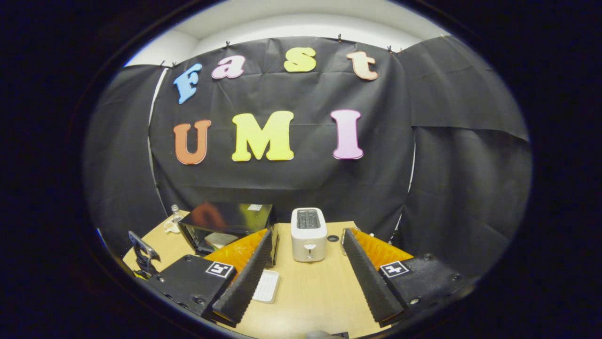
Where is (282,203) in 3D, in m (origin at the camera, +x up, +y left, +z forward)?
(-0.196, 0.116, 0.845)

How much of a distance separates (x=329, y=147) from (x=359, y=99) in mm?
374

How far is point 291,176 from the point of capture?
0.825 metres

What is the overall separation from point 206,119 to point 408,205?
4.711 feet

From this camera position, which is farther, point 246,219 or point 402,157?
point 402,157

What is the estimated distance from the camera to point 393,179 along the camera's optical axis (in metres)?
0.801

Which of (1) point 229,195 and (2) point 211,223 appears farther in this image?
(1) point 229,195

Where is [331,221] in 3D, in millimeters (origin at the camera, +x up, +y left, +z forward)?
(-336, -174, 868)

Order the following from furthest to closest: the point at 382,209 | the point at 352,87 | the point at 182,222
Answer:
the point at 382,209
the point at 352,87
the point at 182,222

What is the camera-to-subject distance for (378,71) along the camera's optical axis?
681 mm

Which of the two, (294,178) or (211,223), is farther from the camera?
(294,178)

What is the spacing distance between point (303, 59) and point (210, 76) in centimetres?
64.9

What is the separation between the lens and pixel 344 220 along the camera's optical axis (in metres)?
0.867

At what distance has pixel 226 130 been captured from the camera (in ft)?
2.578

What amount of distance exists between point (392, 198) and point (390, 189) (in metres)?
0.070

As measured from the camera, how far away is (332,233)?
25.56 inches

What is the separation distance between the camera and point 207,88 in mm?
707

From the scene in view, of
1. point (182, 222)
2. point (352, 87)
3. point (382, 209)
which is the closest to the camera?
point (182, 222)

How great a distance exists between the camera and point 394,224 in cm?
87.1

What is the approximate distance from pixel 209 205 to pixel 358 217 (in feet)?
2.746

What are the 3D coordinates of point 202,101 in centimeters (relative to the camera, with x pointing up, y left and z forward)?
(53.3, 66.4, 72.7)

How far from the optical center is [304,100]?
2.505 feet

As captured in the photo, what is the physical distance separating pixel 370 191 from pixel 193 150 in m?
1.168
